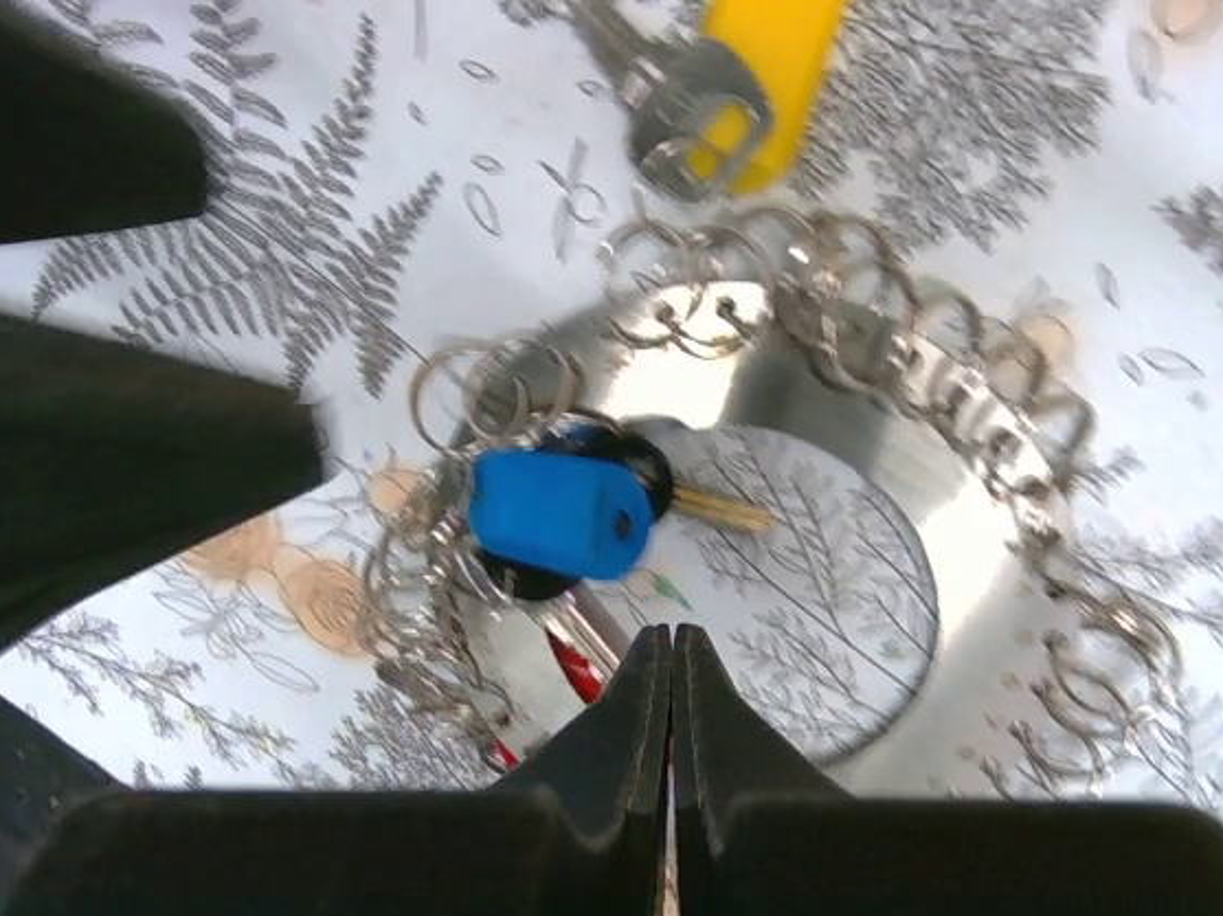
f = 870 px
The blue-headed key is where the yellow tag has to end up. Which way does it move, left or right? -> left
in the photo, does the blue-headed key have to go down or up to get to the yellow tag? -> up
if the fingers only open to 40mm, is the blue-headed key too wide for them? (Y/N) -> N
